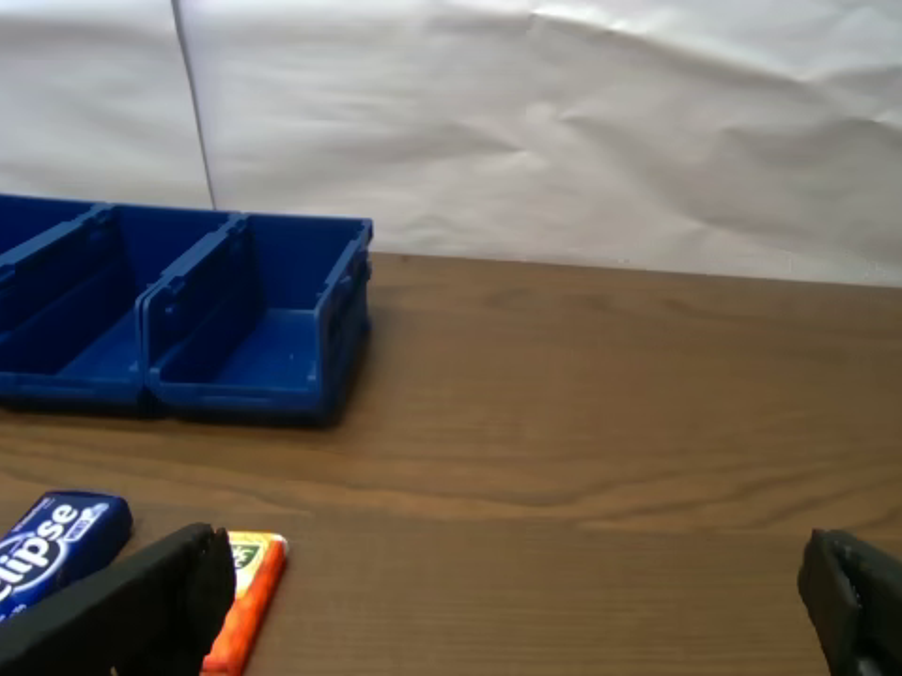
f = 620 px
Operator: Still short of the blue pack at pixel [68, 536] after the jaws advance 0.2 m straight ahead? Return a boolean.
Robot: False
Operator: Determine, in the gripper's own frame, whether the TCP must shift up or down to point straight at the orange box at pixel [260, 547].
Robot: Shift down.
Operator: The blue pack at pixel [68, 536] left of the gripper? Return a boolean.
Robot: True
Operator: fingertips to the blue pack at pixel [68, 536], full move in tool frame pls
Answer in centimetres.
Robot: It's 20.1 cm to the left, 12.6 cm down and 11.8 cm forward in the gripper's frame.
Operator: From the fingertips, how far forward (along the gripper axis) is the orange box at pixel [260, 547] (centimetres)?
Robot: About 12.6 cm, forward only.
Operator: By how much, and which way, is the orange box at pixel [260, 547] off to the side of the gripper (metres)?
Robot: About 0.122 m to the left, I think.
